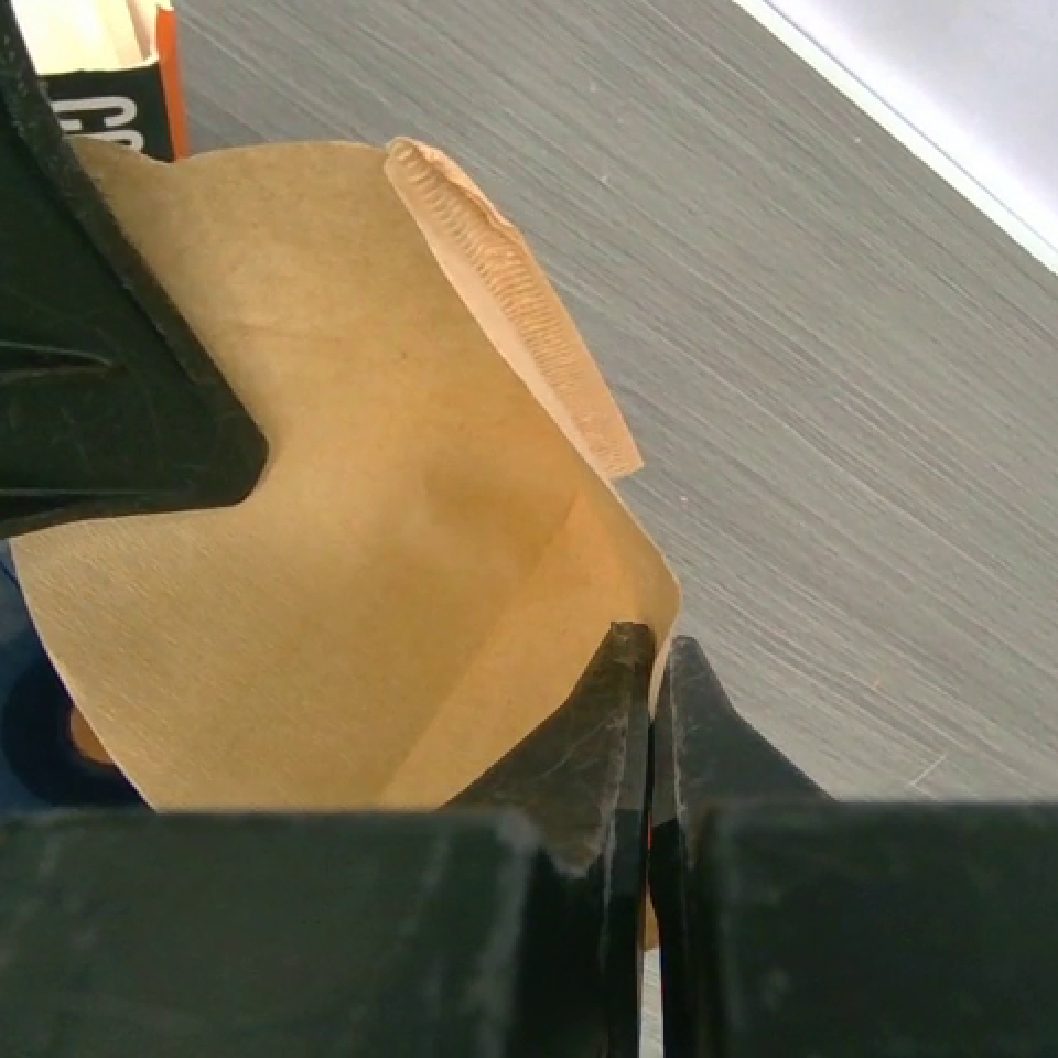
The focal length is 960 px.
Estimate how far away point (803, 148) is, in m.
0.532
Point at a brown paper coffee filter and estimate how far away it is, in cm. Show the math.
Pixel: (316, 640)
Opposite edges: (29, 598), (530, 329)
Span in the image = √((530 - 29)² + (598 - 329)²) = 569 px
Actual span ≈ 8.5 cm
Distance from the camera = focal length · actual span / span in the image = 960 · 8.5 / 569 = 14.3 cm
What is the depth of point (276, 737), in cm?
15.3
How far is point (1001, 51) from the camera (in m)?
0.510
